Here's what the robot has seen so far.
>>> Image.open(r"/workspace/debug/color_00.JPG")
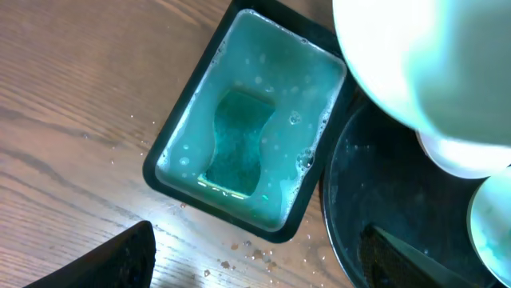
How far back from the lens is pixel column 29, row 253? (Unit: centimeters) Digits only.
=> 28.2
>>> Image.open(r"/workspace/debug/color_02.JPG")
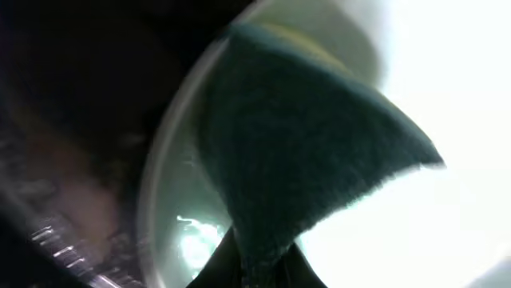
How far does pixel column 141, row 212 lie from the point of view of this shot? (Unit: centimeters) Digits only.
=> 9.4
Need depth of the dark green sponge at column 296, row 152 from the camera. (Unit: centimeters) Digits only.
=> 7.9
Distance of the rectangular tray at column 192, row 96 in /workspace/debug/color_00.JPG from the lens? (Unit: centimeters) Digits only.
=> 32.8
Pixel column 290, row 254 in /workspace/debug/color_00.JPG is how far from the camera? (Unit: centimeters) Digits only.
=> 33.7
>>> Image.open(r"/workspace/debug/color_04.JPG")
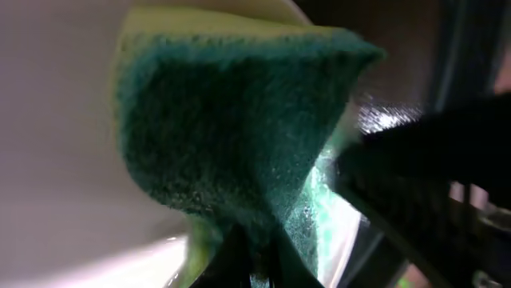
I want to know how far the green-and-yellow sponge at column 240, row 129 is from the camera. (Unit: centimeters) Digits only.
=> 8.9
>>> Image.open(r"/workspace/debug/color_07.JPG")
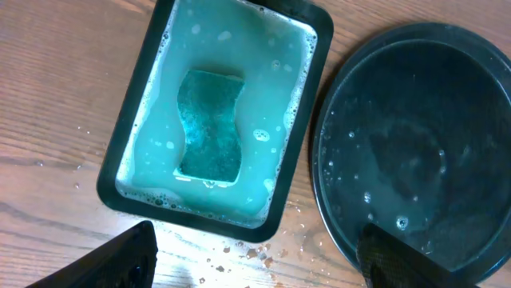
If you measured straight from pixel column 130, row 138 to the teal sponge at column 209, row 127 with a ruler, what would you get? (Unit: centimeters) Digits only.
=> 8.7
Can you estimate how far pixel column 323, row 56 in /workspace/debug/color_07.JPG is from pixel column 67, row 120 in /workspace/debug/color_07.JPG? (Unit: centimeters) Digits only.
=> 30.5
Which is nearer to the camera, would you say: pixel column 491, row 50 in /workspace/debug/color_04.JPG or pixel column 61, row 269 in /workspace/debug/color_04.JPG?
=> pixel column 61, row 269 in /workspace/debug/color_04.JPG
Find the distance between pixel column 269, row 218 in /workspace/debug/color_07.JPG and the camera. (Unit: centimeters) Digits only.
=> 31.5
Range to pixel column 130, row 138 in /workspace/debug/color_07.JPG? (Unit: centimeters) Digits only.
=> 28.4
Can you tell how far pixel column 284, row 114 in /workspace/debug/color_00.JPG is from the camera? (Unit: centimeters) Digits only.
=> 34.8
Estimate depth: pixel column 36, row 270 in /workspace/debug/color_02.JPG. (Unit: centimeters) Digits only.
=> 10.2
